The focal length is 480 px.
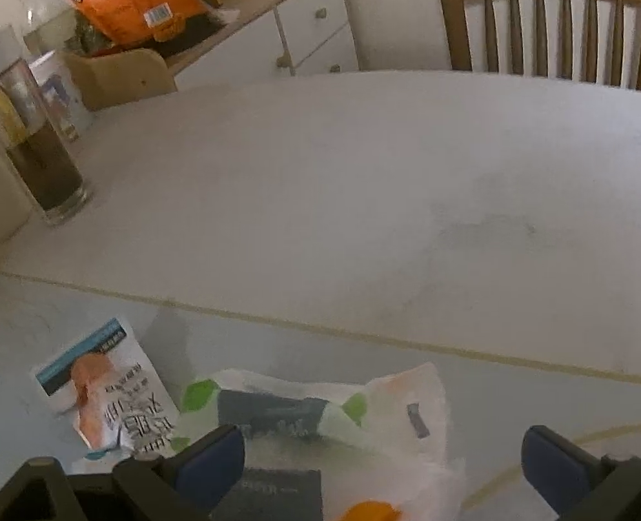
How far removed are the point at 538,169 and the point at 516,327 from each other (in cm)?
13.5

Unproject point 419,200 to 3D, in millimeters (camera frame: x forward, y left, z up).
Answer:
(305, -63, 39)

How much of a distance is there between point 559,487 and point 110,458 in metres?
0.203

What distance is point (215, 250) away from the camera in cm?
32.4

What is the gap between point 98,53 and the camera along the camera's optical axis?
69.8cm

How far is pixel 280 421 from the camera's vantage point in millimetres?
161

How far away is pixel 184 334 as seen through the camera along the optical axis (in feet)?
0.907

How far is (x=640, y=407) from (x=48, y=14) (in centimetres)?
87.6

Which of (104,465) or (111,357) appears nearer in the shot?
(104,465)

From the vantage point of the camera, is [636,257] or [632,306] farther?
[636,257]

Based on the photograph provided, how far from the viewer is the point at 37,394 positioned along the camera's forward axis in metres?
0.278

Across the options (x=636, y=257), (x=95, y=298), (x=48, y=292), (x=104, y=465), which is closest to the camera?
(x=104, y=465)

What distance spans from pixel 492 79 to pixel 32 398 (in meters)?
0.458

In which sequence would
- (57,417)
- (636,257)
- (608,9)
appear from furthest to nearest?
(608,9)
(57,417)
(636,257)

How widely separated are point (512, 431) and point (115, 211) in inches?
14.64

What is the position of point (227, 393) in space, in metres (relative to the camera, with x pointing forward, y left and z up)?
(0.179, 0.037, -0.050)

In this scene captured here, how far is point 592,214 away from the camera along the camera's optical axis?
259 mm

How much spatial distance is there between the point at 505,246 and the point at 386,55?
0.970 metres

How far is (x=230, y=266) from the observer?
1.008ft

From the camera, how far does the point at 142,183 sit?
0.432 m

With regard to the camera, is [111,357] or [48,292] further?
[48,292]

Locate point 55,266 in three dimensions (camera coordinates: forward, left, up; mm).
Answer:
(381, 236, 2)

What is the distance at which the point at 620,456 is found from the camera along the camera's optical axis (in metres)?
0.158
